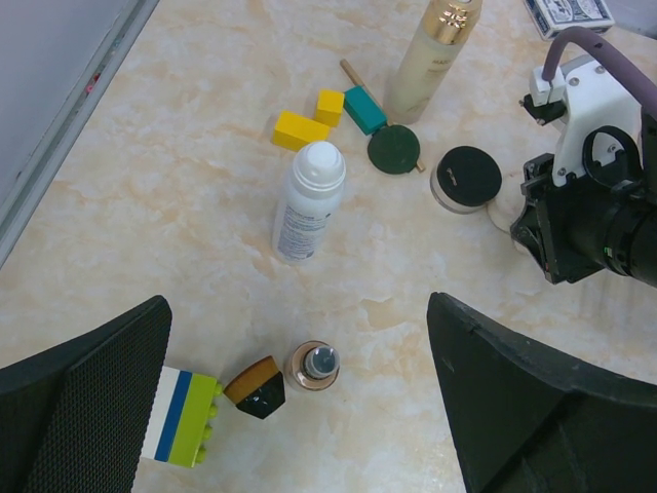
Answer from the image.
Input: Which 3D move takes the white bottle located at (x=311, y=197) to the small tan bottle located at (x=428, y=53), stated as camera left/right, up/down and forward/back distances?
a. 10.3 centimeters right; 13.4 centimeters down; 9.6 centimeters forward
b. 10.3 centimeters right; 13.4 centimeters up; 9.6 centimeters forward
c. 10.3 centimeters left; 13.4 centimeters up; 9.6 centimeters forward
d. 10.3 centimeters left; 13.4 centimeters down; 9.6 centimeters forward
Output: b.
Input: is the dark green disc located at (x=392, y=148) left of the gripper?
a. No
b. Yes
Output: a.
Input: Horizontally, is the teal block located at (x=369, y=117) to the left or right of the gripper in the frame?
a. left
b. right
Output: b.
